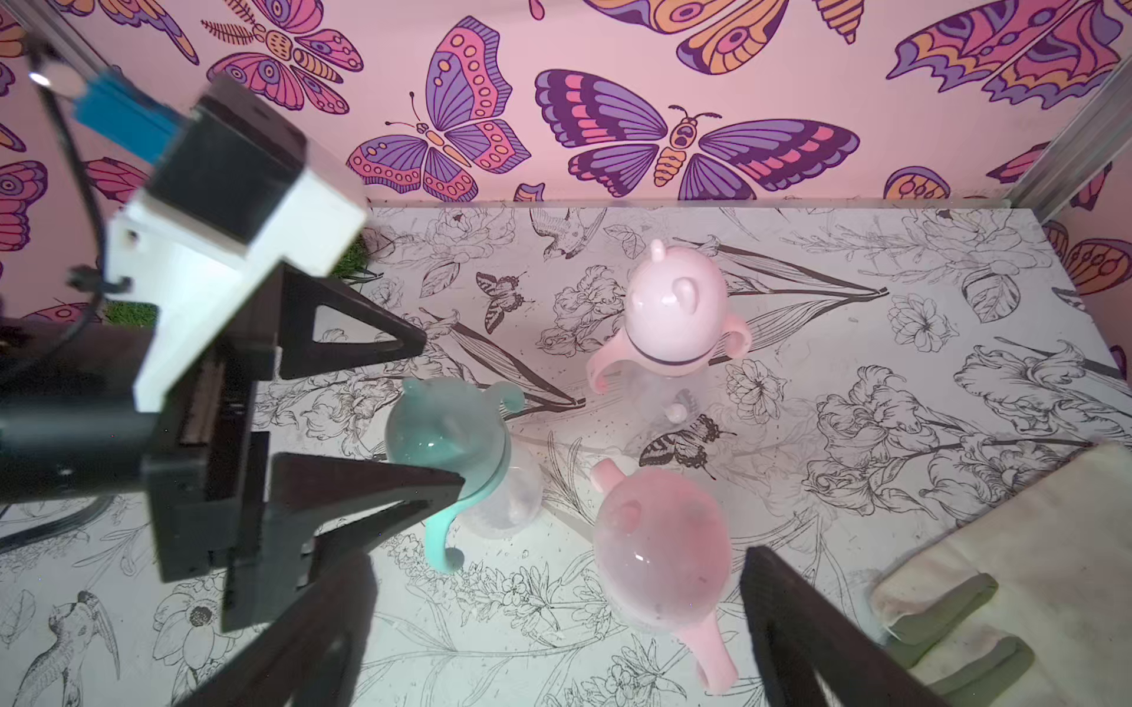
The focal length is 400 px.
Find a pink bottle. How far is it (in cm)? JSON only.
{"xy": [662, 543], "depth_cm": 16.8}
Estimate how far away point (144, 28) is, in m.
0.514
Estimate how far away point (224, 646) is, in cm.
35.1
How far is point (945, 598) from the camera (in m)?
0.278
